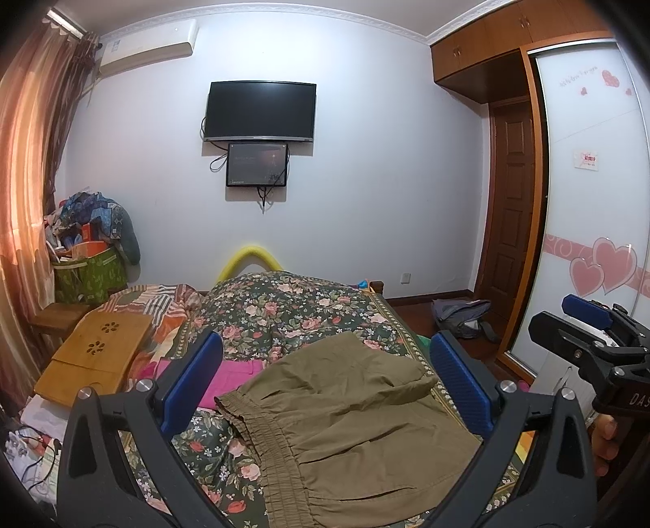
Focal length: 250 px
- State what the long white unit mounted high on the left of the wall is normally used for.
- cooling the room's air
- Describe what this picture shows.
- A bedroom seen past black and blue gripper jaws, with an olive garment spread on a floral bed, two dark screens on the wall and a white wardrobe decorated with pink hearts.
- I'd like to know which is nearer the camera: the television seen at [259, 110] or the floral bedspread seen at [284, 309]. Use a full sentence.
- Weighing the television seen at [259, 110] against the floral bedspread seen at [284, 309] for camera distance, the nearer is the floral bedspread.
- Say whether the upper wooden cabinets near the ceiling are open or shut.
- shut
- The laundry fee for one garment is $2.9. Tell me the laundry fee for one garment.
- $2.9
